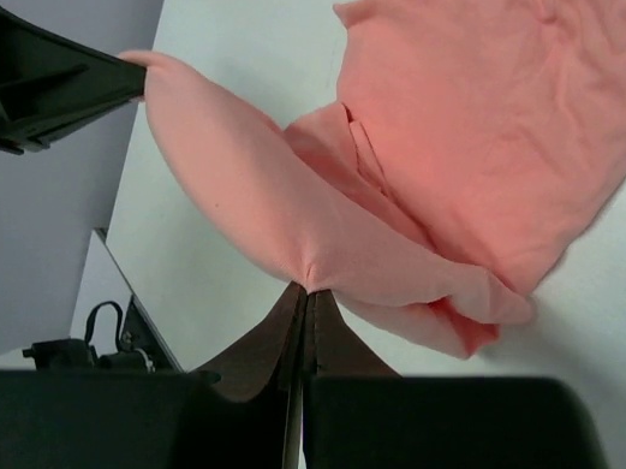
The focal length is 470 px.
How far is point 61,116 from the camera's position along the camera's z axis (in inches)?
10.75

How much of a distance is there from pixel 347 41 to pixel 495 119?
14.9 cm

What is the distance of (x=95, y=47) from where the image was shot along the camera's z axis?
2.216ft

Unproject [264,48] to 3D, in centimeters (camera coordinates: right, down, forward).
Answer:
(-4.8, -18.9, 48.0)

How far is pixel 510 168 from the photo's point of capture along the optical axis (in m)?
0.283

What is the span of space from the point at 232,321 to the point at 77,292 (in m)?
0.487

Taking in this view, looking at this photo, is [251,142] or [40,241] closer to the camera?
[251,142]

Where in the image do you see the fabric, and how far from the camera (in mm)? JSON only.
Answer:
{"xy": [486, 111], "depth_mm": 295}

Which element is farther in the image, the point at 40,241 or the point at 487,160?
the point at 40,241

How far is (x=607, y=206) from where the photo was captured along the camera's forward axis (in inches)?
9.80

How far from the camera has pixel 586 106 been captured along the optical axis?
0.819 feet

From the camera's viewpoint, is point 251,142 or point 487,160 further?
point 487,160

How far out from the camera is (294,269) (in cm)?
14.3

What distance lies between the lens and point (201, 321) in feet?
1.822

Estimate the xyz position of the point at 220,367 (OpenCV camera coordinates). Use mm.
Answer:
(-15, 22, 79)

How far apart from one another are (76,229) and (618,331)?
2.582ft

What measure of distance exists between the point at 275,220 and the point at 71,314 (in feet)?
2.791

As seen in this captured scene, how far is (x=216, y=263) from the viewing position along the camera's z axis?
0.533 metres
